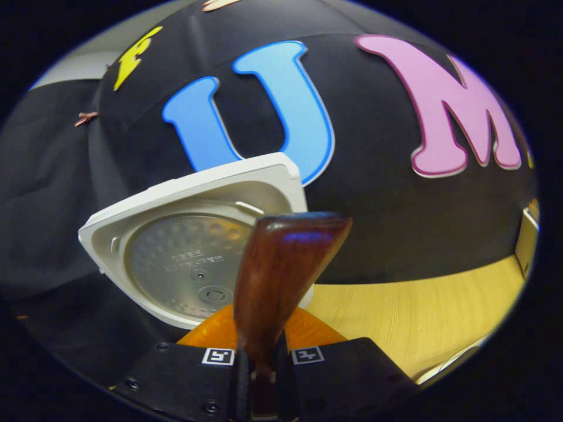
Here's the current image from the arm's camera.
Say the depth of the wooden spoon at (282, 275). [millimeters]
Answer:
Roughly 60 mm from the viewpoint.
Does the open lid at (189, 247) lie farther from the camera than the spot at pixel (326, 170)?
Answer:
no
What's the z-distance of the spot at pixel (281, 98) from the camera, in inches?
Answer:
Close to 9.3 in.
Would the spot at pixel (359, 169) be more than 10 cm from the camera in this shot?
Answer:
yes
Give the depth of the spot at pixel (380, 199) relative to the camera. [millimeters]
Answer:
Close to 278 mm.
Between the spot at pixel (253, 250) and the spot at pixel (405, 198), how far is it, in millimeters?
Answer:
That's roughly 297 mm.
